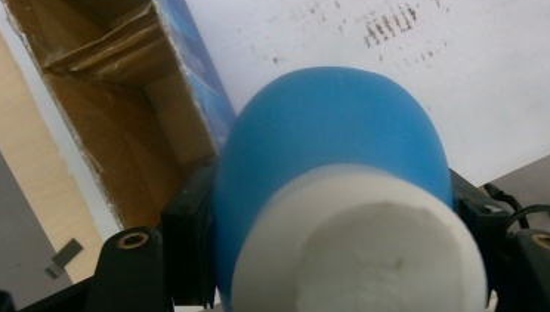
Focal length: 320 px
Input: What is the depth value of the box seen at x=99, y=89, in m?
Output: 0.313 meters
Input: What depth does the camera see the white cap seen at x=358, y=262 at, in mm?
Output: 55 millimeters
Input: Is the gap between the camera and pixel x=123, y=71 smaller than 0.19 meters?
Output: no
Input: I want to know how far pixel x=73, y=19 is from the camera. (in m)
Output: 0.324 meters
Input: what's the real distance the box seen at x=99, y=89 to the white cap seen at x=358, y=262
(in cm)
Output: 32.7 centimeters
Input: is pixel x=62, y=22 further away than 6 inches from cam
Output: yes
